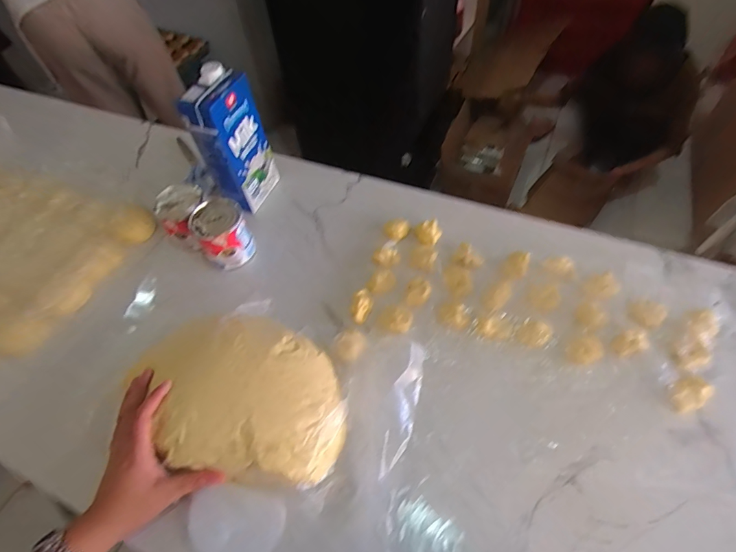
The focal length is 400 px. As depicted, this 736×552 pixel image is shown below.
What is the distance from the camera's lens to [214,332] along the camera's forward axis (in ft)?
1.609

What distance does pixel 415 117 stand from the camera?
1.524 m

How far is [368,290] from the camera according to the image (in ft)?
1.820

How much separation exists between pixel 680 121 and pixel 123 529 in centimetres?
181.5

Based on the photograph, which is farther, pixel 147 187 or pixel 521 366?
pixel 147 187

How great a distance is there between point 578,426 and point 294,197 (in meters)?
0.538

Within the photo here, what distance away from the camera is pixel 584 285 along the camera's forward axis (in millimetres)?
532

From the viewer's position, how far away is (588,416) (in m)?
0.448

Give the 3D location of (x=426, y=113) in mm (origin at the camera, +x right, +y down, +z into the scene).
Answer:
(229, -633, 1556)

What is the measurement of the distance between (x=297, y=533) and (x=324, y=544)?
30mm

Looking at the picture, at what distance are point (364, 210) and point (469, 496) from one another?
0.428 metres

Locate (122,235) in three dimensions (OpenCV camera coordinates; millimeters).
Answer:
(-384, -64, 625)

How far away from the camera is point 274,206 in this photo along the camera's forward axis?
68.6 cm

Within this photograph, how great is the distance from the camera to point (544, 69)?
5.394ft

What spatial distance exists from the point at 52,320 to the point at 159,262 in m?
0.155

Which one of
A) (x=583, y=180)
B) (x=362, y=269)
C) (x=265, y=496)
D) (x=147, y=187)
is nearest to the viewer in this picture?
(x=265, y=496)

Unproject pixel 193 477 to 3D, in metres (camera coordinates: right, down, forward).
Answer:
(-0.181, 0.210, 0.416)

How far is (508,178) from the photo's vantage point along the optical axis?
1.662m

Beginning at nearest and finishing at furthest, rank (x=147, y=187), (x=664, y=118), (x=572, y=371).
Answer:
(x=572, y=371) < (x=147, y=187) < (x=664, y=118)

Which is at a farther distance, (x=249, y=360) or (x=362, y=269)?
(x=362, y=269)

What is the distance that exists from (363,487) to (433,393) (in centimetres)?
12.6

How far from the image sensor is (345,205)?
26.28 inches

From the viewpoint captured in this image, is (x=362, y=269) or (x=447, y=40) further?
(x=447, y=40)
